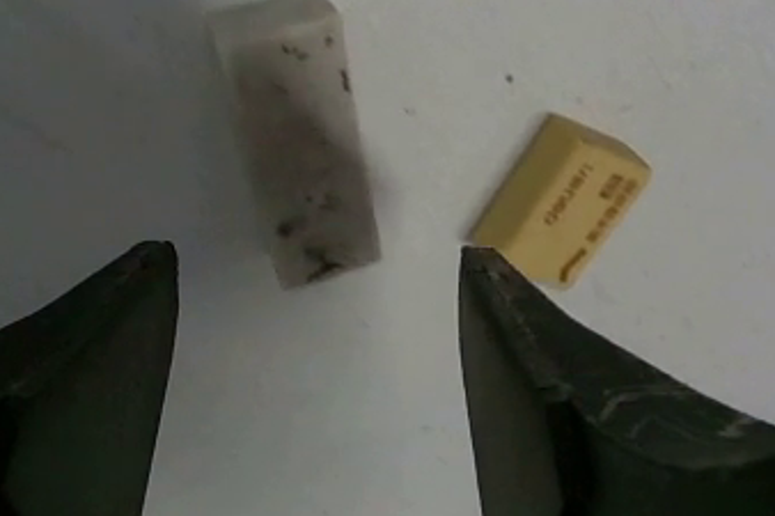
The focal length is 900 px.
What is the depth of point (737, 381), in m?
0.25
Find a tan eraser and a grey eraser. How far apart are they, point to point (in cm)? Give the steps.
Tan eraser: pixel (558, 198), depth ≈ 17.7 cm
Grey eraser: pixel (301, 141), depth ≈ 15.3 cm
Gap across the image ≈ 5.0 cm
Depth gap = 17.7 - 15.3 = 2.4 cm
Straight-line distance = sqrt(gap across the image^2 + depth gap^2) = sqrt(5.0^2 + 2.4^2) = 5.5 cm
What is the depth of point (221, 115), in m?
0.16
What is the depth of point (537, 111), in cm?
18.0
